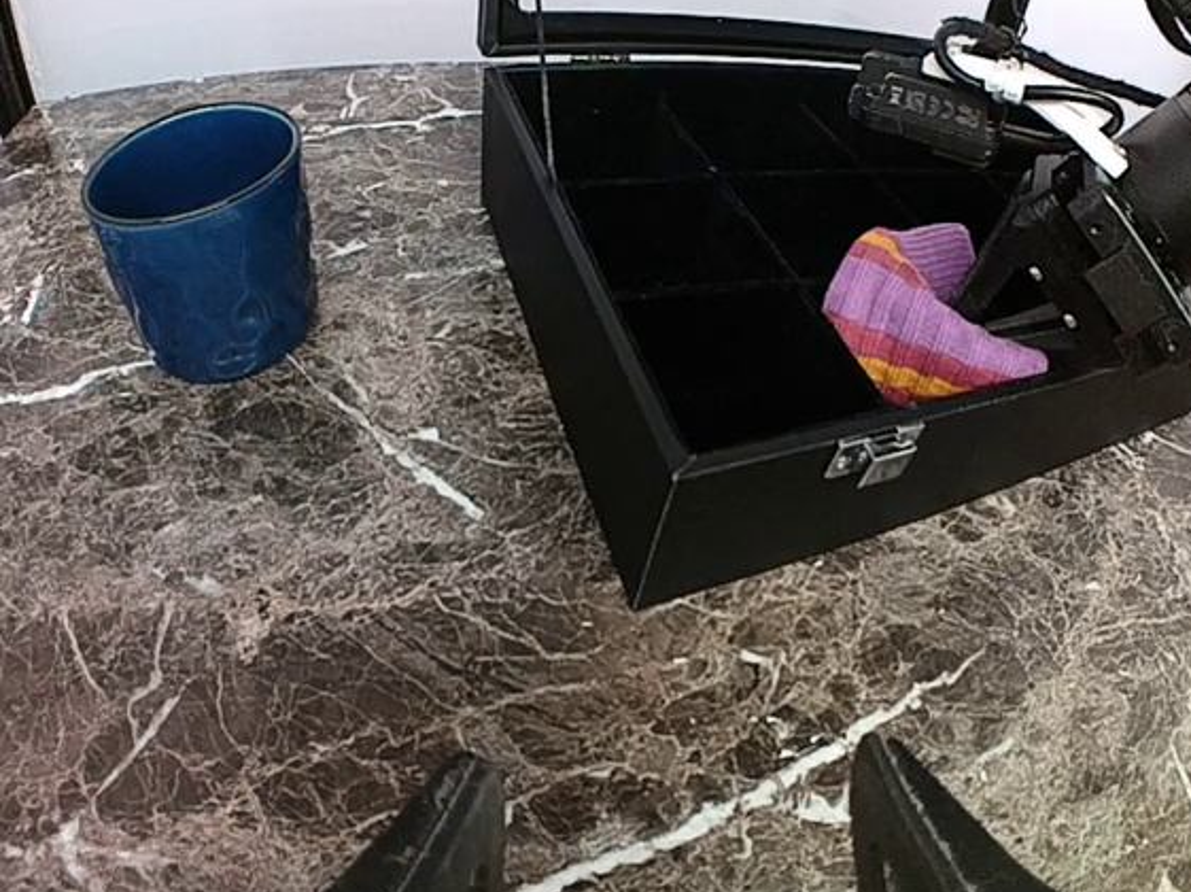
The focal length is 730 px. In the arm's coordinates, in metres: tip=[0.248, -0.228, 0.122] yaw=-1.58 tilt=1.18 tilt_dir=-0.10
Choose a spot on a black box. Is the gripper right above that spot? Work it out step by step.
Black box: pixel (710, 196)
Going straight down, the gripper lands at: (596, 866)
Error right in the image ≈ 0.032 m
Error up in the image ≈ 0.252 m
Image right, in the arm's axes = (cos(yaw), sin(yaw)) = (cos(-1.58), sin(-1.58)) = (-0.009, -1.000)
Image up, in the arm's axes = (-sin(yaw), cos(yaw)) = (1.000, -0.009)
Move = error right × image right + error up × image up = 0.032 × (-0.009, -1.000) + 0.252 × (1.000, -0.009) = (0.252, -0.034) m
New position = tip + move = (0.248, -0.228) + (0.252, -0.034) = (0.500, -0.262) m
Distance to move = √(0.252² + (-0.034)²) = 0.254 m
Lined up (within 0.02 m)? 0.254 ≥ 0.02, so no
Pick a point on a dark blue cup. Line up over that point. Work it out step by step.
Dark blue cup: pixel (209, 168)
Going straight down, the gripper lands at: (596, 866)
Error right in the image ≈ -0.188 m
Error up in the image ≈ 0.227 m
Image right, in the arm's axes = (cos(yaw), sin(yaw)) = (cos(-1.58), sin(-1.58)) = (-0.009, -1.000)
Image up, in the arm's axes = (-sin(yaw), cos(yaw)) = (1.000, -0.009)
Move = error right × image right + error up × image up = -0.188 × (-0.009, -1.000) + 0.227 × (1.000, -0.009) = (0.229, 0.186) m
New position = tip + move = (0.248, -0.228) + (0.229, 0.186) = (0.477, -0.042) m
Distance to move = √(0.229² + 0.186²) = 0.295 m
Already lined up (within 0.02 m)? 0.295 ≥ 0.02, so no
